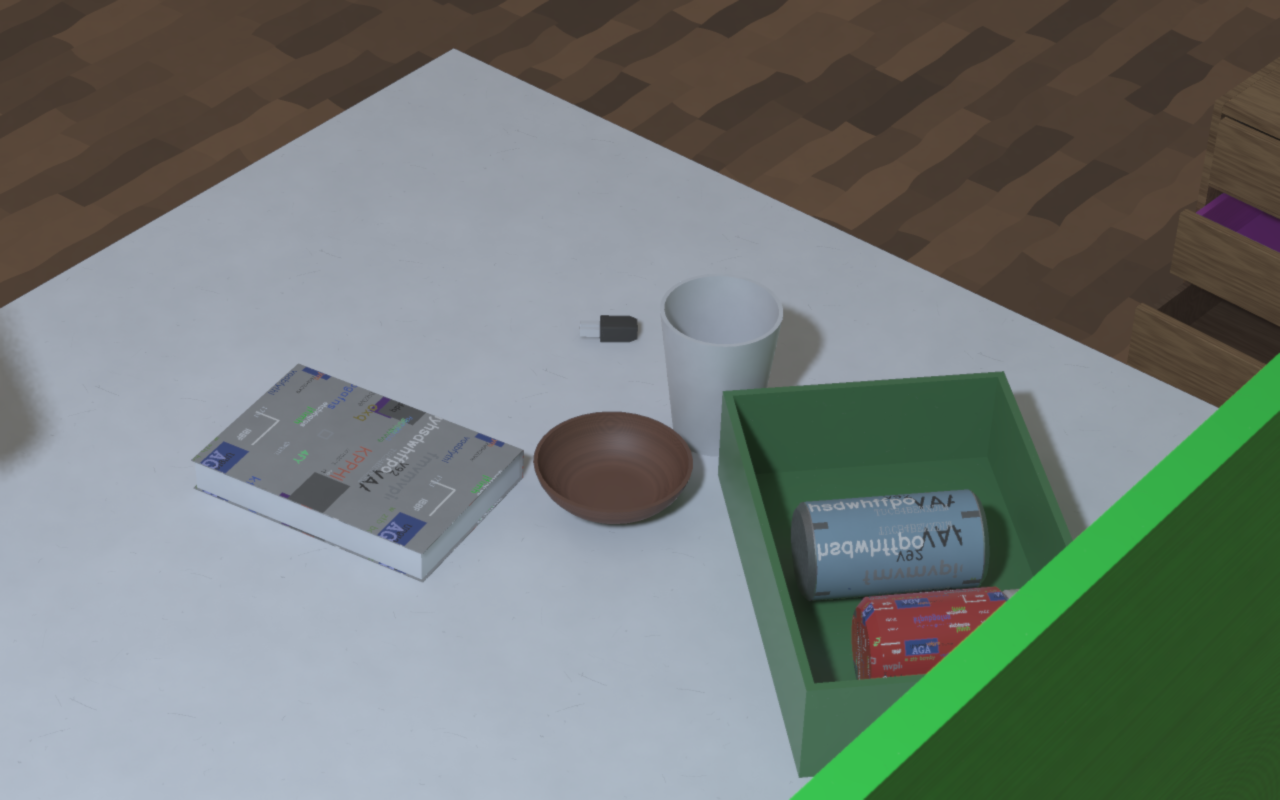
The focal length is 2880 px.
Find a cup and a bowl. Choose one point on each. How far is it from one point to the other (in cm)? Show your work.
Cup: pixel (715, 349), depth ≈ 197.9 cm
Bowl: pixel (613, 466), depth ≈ 203.5 cm
Offset across the image ≈ 10.8 cm
Depth offset = 203.5 − 197.9 = 5.6 cm
Straight-line distance = √(offset across the image² + depth offset²) = √(10.8² + 5.6²) = 12.2 cm
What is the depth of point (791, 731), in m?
1.818
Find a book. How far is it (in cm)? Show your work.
Position in the image: (359, 471)
Opposite edges: (236, 419), (482, 520)
Span in pixels = √((482 − 236)² + (520 − 419)²) = 266 px
Real span ≈ 19.4 cm
Distance = focal length × real span ÷ span in pixels = 2880 × 19.4 ÷ 266 = 210.0 cm
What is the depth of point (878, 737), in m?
1.052
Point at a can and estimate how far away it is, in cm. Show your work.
Position in the image: (889, 545)
Opposite edges: (792, 552), (988, 536)
Span in pixels = √((988 − 792)² + (552 − 536)²) = 197 px
Real span ≈ 12.9 cm
Distance = focal length × real span ÷ span in pixels = 2880 × 12.9 ÷ 197 = 188.6 cm
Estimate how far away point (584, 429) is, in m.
2.036
